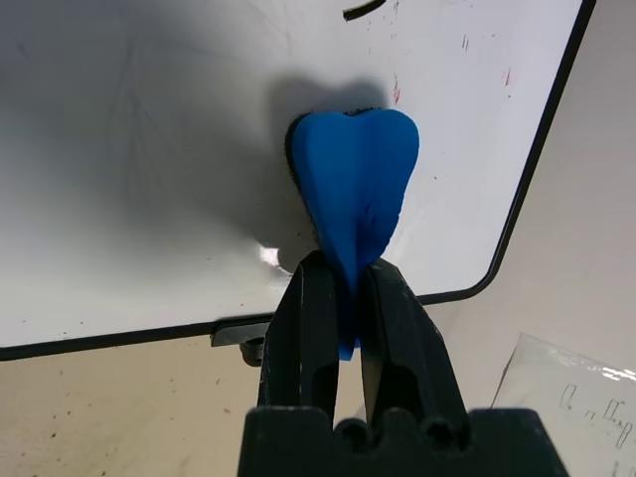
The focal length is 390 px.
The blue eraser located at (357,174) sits 10.8 centimetres from the camera.
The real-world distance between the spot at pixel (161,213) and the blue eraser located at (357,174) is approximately 5.6 centimetres.
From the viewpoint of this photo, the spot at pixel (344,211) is 10.8 centimetres away.
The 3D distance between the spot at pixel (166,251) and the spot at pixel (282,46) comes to 6.7 centimetres.
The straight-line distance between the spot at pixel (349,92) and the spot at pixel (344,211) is 3.6 centimetres.
